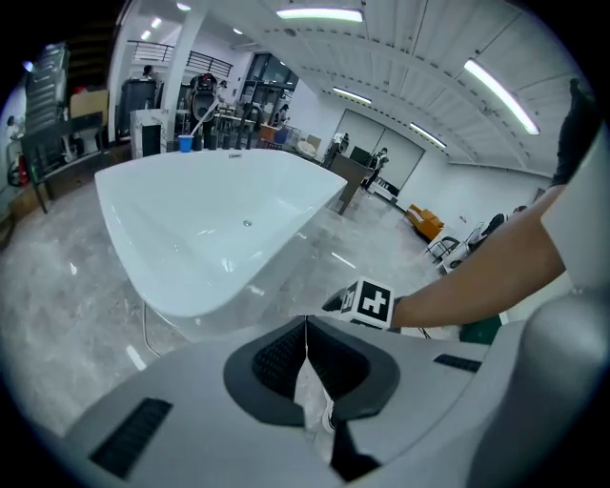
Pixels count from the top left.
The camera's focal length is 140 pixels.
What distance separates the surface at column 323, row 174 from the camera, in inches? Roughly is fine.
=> 48 in.
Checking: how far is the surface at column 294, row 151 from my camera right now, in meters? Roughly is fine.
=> 4.81 m.
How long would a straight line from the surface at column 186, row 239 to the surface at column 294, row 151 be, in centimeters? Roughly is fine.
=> 549 cm.
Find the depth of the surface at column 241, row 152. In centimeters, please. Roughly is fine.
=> 78 cm.
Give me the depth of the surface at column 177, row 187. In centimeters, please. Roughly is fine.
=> 52 cm.
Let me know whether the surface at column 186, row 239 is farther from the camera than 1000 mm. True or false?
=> False.
